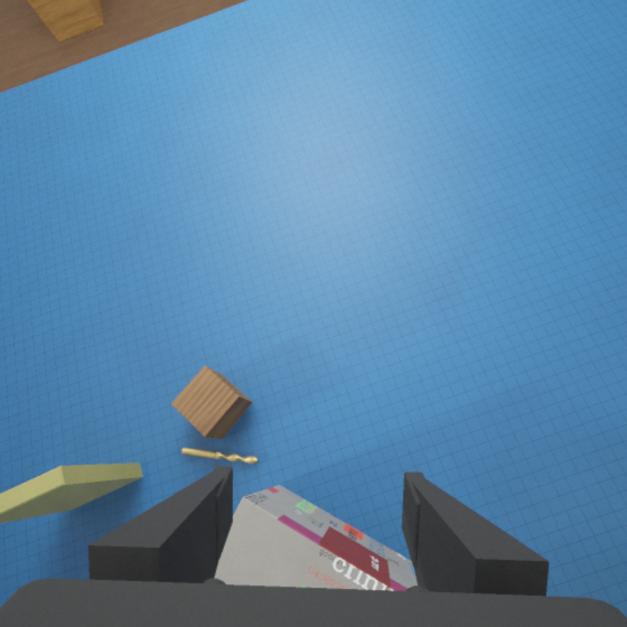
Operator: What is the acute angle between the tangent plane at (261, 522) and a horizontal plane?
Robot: 0 degrees
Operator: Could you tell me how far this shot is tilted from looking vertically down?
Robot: 20 degrees
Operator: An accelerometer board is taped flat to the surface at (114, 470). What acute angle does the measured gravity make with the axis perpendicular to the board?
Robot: 90 degrees
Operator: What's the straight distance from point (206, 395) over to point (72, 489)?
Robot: 9.6 centimeters
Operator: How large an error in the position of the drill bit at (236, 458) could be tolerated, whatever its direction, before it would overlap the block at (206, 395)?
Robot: 0.9 centimeters
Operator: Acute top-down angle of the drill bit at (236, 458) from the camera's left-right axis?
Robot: 7 degrees
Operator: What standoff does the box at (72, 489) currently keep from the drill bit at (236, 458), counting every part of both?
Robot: 3.4 centimeters
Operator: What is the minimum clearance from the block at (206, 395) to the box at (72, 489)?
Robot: 5.5 centimeters
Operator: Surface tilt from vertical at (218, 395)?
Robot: 90 degrees
